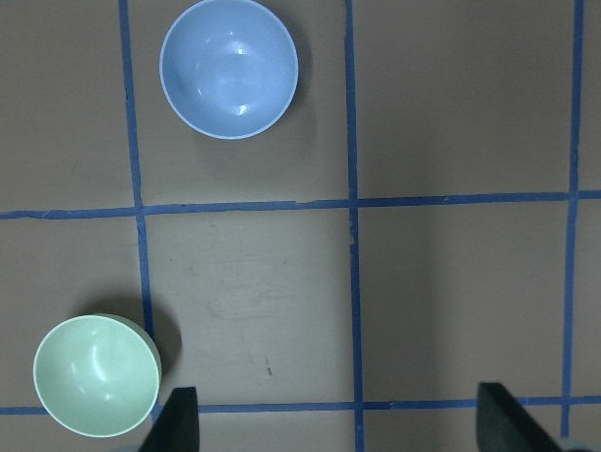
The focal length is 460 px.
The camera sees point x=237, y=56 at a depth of 48.4 cm.
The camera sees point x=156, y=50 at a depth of 49.5 cm.
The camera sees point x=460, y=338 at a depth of 52.2 cm.
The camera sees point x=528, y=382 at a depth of 52.6 cm.
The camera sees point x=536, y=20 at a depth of 48.2 cm.
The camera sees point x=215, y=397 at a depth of 53.8 cm.
